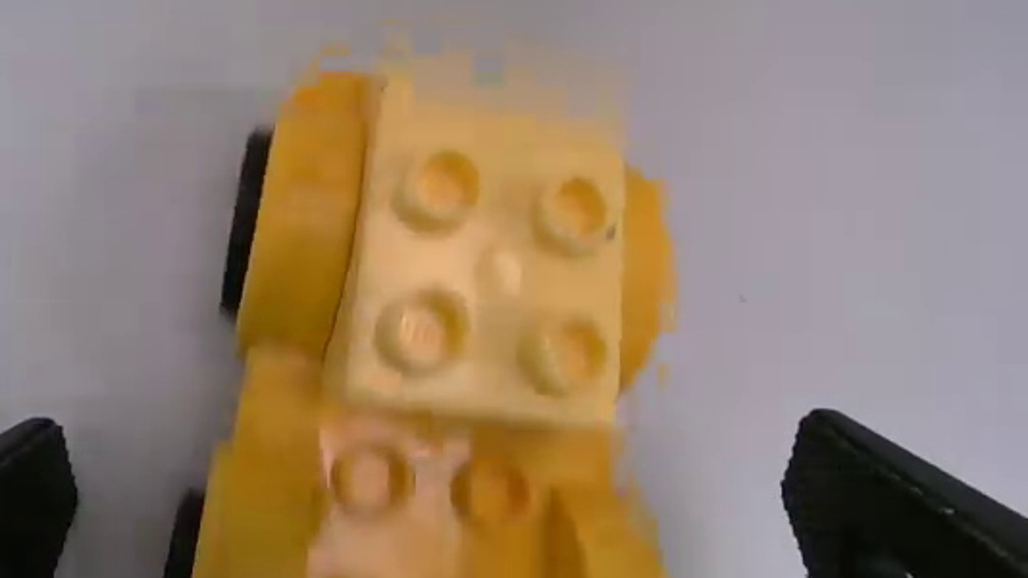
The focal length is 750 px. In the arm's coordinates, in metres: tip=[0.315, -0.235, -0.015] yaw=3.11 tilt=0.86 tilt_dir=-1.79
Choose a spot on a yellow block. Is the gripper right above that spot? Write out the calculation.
Yellow block: pixel (482, 299)
Spot straight below the gripper: (432, 459)
Gap right in the picture ≈ 0.001 m
Gap up in the picture ≈ 0.016 m
Picture right, in the arm's axes = (cos(yaw), sin(yaw)) = (cos(3.11), sin(3.11)) = (-1.000, 0.032)
Picture up, in the arm's axes = (-sin(yaw), cos(yaw)) = (-0.032, -1.000)
Move = gap right × picture right + gap up × picture up = 0.001 × (-1.000, 0.032) + 0.016 × (-0.032, -1.000) = (-0.002, -0.016) m
Target = tip + move = (0.315, -0.235) + (-0.002, -0.016) = (0.313, -0.251) m
Length of the move = √((-0.002)² + (-0.016)²) = 0.016 m
Lined up (within 0.02 m)? 0.016 < 0.02, so yes
